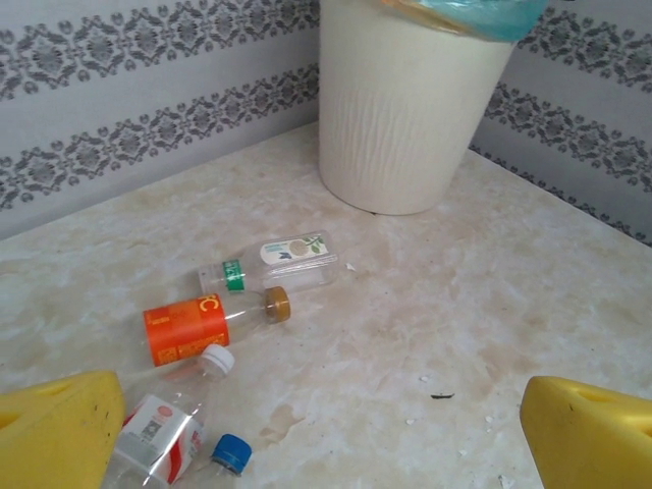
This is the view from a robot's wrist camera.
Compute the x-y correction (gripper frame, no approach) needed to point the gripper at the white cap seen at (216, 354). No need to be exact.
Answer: Left by 10 centimetres, down by 19 centimetres
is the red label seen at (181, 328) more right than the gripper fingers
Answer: No
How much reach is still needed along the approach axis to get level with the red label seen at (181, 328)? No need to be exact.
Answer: 25 centimetres
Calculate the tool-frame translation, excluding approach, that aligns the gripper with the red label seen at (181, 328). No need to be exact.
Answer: Left by 14 centimetres, down by 17 centimetres
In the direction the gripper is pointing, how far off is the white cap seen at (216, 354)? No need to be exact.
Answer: 23 centimetres
